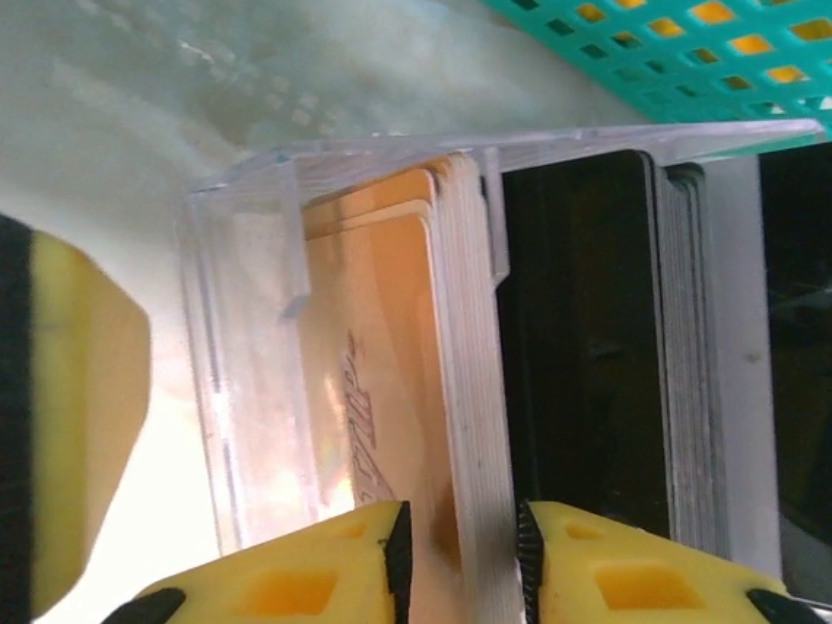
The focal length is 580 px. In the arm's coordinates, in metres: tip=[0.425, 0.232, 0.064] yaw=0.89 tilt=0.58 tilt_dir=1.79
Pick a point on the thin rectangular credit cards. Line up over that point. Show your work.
Thin rectangular credit cards: pixel (581, 350)
Spot straight below the gripper: (468, 529)
Gap right in the picture ≈ 0.014 m
Gap up in the picture ≈ 0.029 m
Picture right, in the arm's axes = (cos(yaw), sin(yaw)) = (cos(0.89), sin(0.89)) = (0.629, 0.777)
Picture up, in the arm's axes = (-sin(yaw), cos(yaw)) = (-0.777, 0.629)
Move = gap right · picture right + gap up · picture up = 0.014 · (0.629, 0.777) + 0.029 · (-0.777, 0.629) = (-0.014, 0.029) m
Target = tip + move = (0.425, 0.232) + (-0.014, 0.029) = (0.411, 0.261) m
Length of the move = √((-0.014)² + 0.029²) = 0.032 m
Lined up already (within 0.02 m)? 0.032 ≥ 0.02, so no
